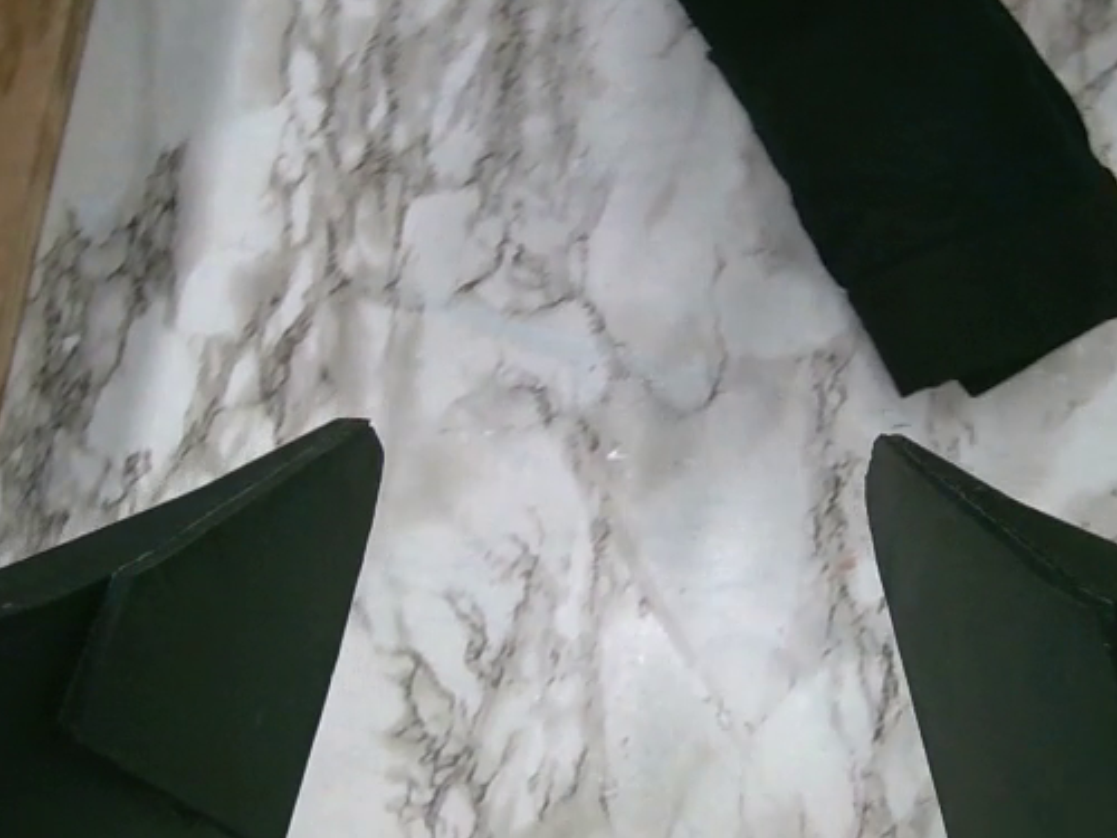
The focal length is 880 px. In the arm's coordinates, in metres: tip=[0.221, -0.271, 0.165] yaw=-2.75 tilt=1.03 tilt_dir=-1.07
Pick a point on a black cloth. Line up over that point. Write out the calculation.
Black cloth: pixel (955, 197)
Where the gripper would land: (708, 466)
Error right in the image ≈ 0.082 m
Error up in the image ≈ 0.084 m
Image right, in the arm's axes = (cos(yaw), sin(yaw)) = (cos(-2.75), sin(-2.75)) = (-0.924, -0.382)
Image up, in the arm's axes = (-sin(yaw), cos(yaw)) = (0.382, -0.924)
Move = error right × image right + error up × image up = 0.082 × (-0.924, -0.382) + 0.084 × (0.382, -0.924) = (-0.044, -0.109) m
Goal = tip + move = (0.221, -0.271) + (-0.044, -0.109) = (0.177, -0.380) m
Distance to move = √((-0.044)² + (-0.109)²) = 0.118 m
Already lined up (within 0.02 m)? 0.118 ≥ 0.02, so no
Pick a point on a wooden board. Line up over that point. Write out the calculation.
Wooden board: pixel (1, 52)
Where the gripper would land: (708, 466)
Error right in the image ≈ -0.279 m
Error up in the image ≈ 0.167 m
Image right, in the arm's axes = (cos(yaw), sin(yaw)) = (cos(-2.75), sin(-2.75)) = (-0.924, -0.382)
Image up, in the arm's axes = (-sin(yaw), cos(yaw)) = (0.382, -0.924)
Move = error right × image right + error up × image up = -0.279 × (-0.924, -0.382) + 0.167 × (0.382, -0.924) = (0.322, -0.048) m
Goal = tip + move = (0.221, -0.271) + (0.322, -0.048) = (0.543, -0.319) m
Distance to move = √(0.322² + (-0.048)²) = 0.326 m
Already lined up (within 0.02 m)? 0.326 ≥ 0.02, so no
